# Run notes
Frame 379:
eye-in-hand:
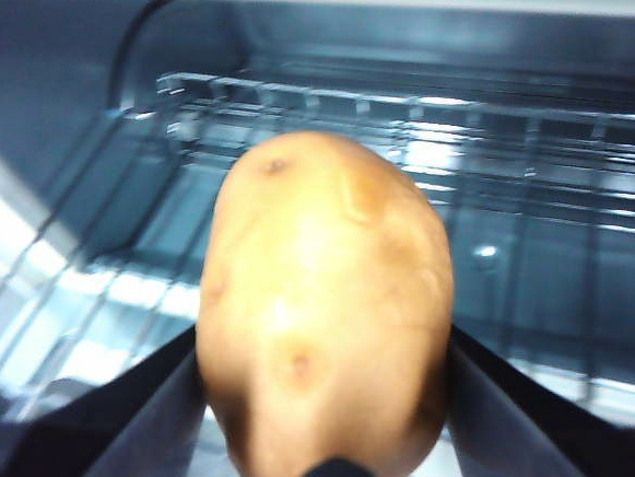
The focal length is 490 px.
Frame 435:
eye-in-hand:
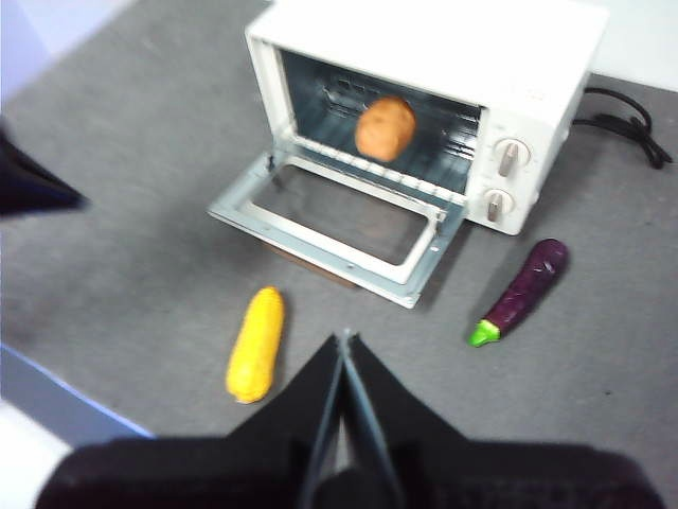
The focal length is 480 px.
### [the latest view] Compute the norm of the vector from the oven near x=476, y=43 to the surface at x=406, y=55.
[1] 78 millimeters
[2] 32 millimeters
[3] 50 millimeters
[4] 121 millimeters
[1] 78 millimeters

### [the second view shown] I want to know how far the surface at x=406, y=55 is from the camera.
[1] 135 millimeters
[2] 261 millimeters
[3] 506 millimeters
[3] 506 millimeters

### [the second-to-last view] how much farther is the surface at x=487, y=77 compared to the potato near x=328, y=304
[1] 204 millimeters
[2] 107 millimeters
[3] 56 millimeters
[1] 204 millimeters

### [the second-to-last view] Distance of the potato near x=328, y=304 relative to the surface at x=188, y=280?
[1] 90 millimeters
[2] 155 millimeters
[2] 155 millimeters

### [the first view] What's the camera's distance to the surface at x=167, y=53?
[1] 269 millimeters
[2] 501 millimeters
[1] 269 millimeters

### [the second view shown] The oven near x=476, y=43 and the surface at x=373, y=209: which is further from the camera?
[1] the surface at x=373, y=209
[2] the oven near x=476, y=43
[1] the surface at x=373, y=209

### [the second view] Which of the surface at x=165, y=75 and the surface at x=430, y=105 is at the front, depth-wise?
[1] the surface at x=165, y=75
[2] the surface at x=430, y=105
[2] the surface at x=430, y=105

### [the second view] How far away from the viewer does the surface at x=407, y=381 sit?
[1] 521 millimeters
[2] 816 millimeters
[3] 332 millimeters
[1] 521 millimeters

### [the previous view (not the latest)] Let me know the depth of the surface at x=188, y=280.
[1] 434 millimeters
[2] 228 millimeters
[2] 228 millimeters

